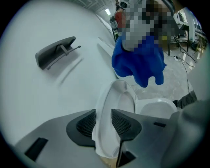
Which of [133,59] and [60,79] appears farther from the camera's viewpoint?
[60,79]

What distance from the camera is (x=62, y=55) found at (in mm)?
246

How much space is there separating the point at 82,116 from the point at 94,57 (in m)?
0.603

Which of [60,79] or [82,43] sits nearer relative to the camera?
[60,79]

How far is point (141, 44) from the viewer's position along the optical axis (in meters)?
0.063

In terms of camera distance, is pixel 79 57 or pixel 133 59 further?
pixel 79 57

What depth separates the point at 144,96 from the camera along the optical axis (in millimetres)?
727

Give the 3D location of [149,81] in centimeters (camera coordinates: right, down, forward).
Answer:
(88.6, -5.2, 78.8)

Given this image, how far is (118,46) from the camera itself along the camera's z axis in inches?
3.22

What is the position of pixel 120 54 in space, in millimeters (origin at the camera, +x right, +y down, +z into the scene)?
(33, -63, 93)

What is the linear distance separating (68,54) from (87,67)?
0.207 metres

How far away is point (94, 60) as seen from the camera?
0.520 meters

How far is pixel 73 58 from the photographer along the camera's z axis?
0.323 meters

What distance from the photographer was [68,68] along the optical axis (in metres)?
0.281

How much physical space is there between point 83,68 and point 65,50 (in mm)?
199

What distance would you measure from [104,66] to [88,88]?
428 mm

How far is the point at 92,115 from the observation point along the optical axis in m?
0.095
